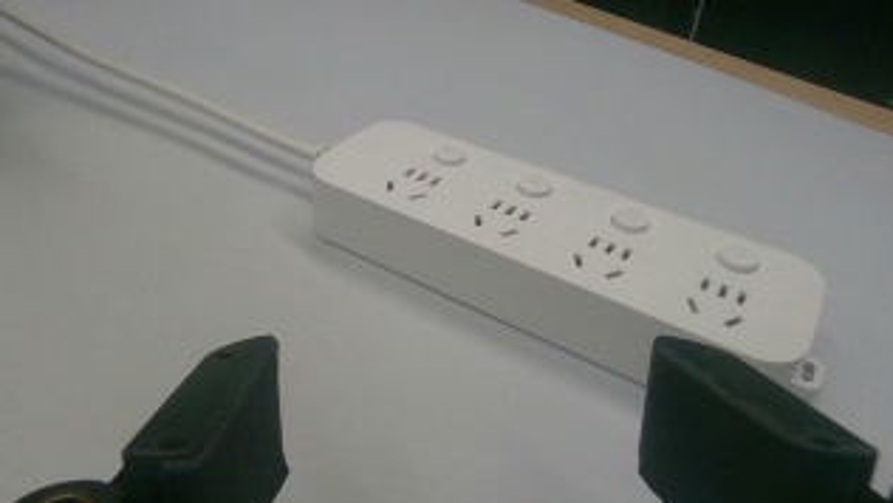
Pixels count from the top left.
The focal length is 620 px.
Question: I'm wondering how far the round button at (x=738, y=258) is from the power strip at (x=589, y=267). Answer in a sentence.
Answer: My estimate is 2.2 inches.

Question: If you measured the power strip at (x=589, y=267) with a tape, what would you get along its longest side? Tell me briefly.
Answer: About 7.4 inches, I think.

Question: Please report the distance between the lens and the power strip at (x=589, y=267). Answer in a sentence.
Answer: I'd say 8.7 inches.

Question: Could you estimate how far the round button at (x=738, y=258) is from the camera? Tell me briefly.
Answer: 8.8 inches, roughly.

